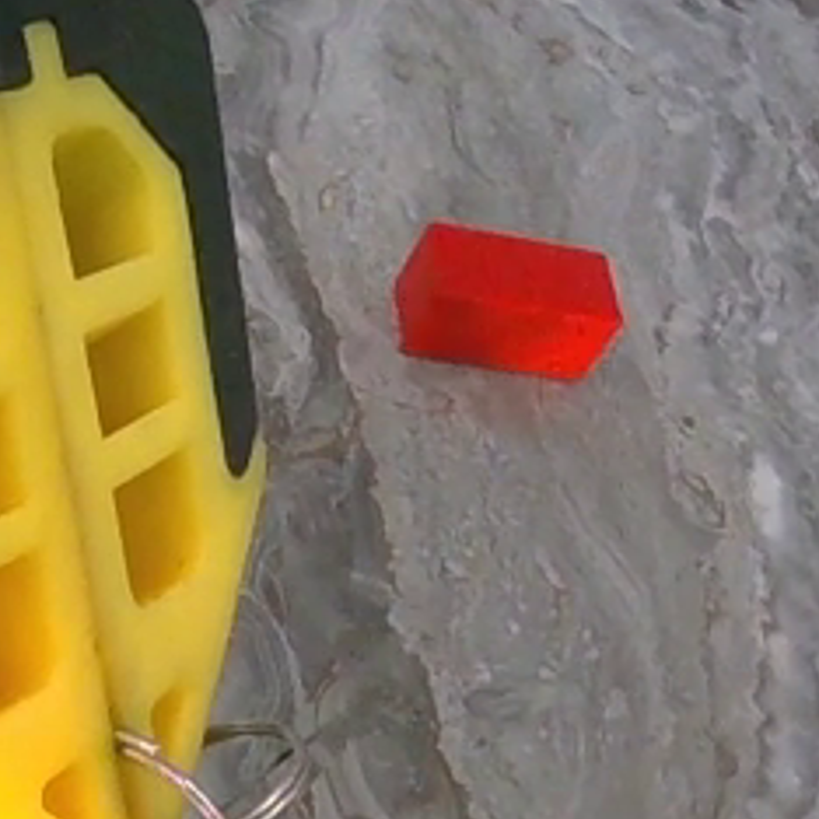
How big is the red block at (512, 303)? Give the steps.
True size ≈ 6.7 cm
Endpoints: (396, 284), (621, 321)
Size in the image = √((621 − 396)² + (321 − 284)²) = 228 px
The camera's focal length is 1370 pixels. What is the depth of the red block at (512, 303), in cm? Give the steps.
Distance from the camera = focal length × true size ÷ size in the image = 1370 × 6.7 ÷ 228 = 40.3 cm
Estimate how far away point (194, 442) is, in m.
0.11
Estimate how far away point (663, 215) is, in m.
0.49
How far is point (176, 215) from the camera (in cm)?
10.5
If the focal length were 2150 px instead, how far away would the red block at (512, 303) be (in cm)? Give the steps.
Distance from the camera = focal length × true size ÷ size in the image = 2150 × 6.7 ÷ 228 = 63.2 cm
